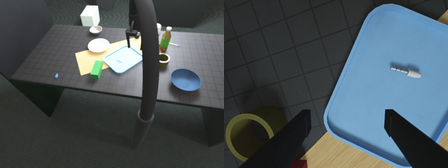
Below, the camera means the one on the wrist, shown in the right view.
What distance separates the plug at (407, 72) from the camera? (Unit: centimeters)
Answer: ~22.2 centimeters
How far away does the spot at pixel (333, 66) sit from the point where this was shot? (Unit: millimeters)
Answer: ~255 millimeters
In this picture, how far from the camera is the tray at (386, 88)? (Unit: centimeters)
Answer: ~24.0 centimeters
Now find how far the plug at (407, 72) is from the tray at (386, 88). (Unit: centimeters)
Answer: ~4.5 centimeters
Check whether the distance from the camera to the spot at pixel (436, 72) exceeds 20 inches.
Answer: no
